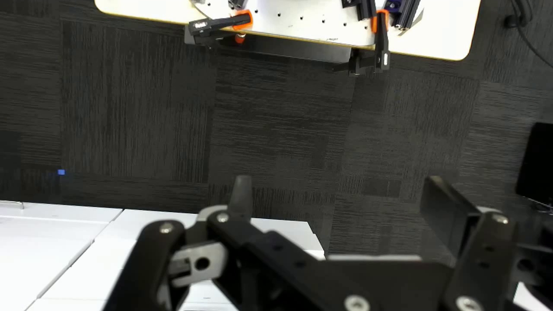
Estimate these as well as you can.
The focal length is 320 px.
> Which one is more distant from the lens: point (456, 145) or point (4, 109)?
point (456, 145)
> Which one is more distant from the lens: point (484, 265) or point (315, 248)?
point (315, 248)
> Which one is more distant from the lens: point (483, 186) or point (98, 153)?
point (483, 186)
